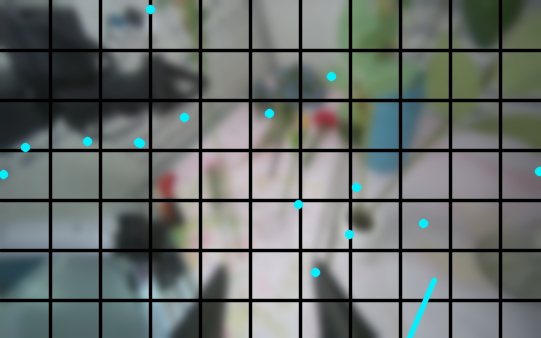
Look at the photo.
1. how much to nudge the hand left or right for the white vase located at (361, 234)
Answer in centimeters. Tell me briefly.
Best guess: 12.2 centimeters to the right.
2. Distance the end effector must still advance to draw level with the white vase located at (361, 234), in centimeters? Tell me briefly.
Still 12.4 centimeters.
